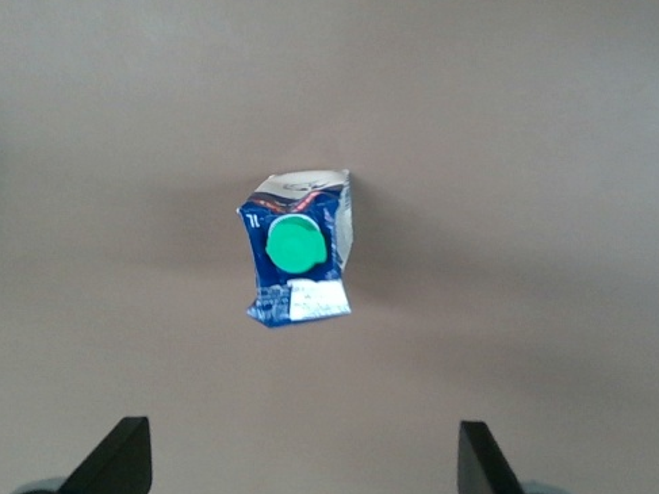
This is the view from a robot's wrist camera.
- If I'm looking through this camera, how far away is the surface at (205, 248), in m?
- 0.510 metres
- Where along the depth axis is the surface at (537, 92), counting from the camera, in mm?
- 462 millimetres
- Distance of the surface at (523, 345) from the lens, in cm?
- 51.7 centimetres
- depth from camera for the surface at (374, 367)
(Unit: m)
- 0.530 metres
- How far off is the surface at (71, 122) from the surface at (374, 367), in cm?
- 37.3 centimetres
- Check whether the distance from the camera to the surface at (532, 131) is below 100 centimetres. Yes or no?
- yes
